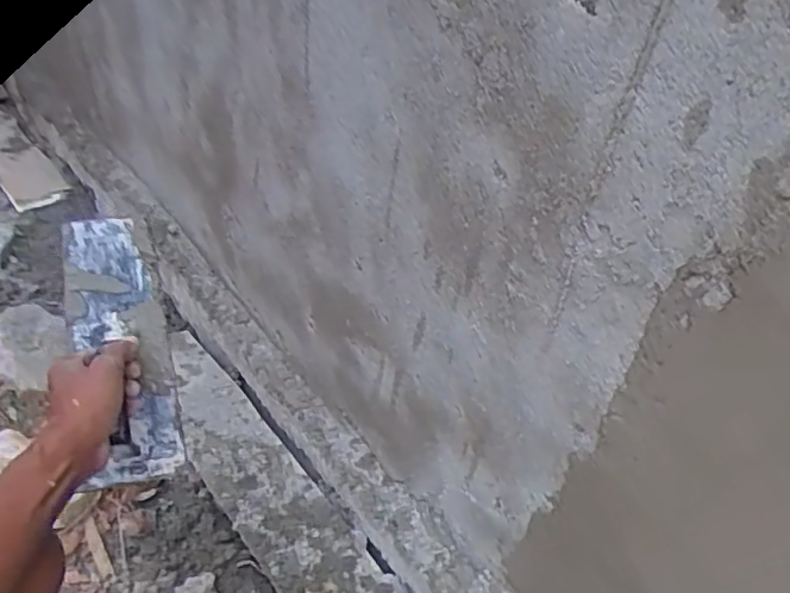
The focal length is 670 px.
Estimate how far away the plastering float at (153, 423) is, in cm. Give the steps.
Edges: (108, 218), (132, 484)
True size ≈ 28.8 cm
Apparent size = √((132 − 108)² + (484 − 218)²) = 267 px
Distance = focal length × true size ÷ apparent size = 670 × 28.8 ÷ 267 = 72.3 cm
